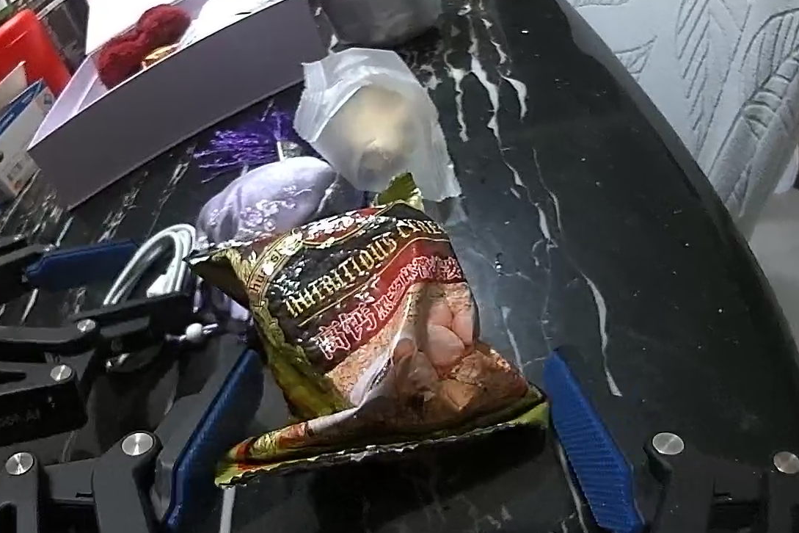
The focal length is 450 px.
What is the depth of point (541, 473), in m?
0.104
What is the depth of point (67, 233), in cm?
24.7
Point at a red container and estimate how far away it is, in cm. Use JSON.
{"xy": [39, 56], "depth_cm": 37.1}
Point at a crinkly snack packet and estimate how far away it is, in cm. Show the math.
Position in the image: (361, 301)
Endpoints: (337, 216), (383, 452)
Size in the image = √((383 - 337)² + (452 - 216)²) = 240 px
Actual size ≈ 5.7 cm
Distance from the camera = focal length · actual size / size in the image = 450 · 5.7 / 240 = 10.7 cm
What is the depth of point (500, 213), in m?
0.169
